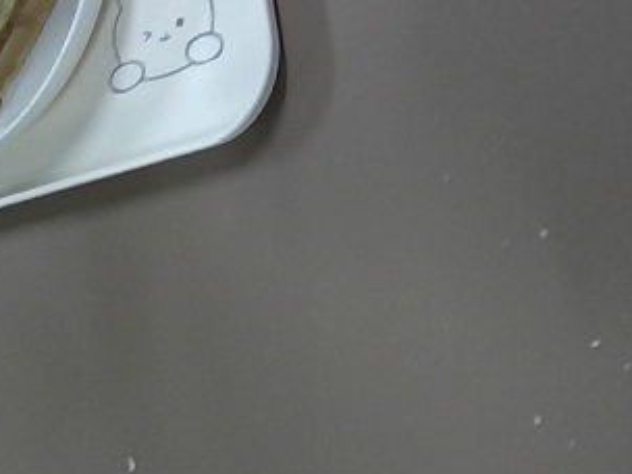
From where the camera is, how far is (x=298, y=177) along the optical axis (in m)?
0.356

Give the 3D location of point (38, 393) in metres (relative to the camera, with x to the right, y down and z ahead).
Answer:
(-0.123, 0.069, 0.426)

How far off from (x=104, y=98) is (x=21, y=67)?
5.0 centimetres

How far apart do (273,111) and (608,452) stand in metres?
0.165

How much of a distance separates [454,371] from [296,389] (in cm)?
6.3

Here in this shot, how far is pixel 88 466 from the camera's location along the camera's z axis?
0.410 metres

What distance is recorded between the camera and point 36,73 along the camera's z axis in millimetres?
428

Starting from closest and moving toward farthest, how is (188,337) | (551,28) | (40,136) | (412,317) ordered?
1. (551,28)
2. (412,317)
3. (188,337)
4. (40,136)

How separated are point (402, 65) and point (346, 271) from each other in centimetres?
7.6

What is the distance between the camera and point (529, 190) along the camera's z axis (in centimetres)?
31.2

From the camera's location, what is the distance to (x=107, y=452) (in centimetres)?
40.4

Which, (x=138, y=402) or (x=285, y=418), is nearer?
(x=285, y=418)

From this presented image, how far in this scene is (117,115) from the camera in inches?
15.83

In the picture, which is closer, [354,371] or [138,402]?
[354,371]

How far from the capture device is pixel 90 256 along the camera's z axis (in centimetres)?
41.1

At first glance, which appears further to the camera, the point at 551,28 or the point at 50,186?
the point at 50,186

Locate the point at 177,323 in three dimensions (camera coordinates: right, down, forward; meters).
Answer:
(-0.055, 0.034, 0.385)

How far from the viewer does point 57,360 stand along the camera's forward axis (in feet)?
1.378

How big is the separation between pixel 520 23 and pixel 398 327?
11.0cm

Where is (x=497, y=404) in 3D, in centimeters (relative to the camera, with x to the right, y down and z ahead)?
(5.8, 5.4, 31.8)

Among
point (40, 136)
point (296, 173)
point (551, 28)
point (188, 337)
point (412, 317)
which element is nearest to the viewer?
point (551, 28)

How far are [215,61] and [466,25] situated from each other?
0.104m

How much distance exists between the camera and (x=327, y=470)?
35.1 cm
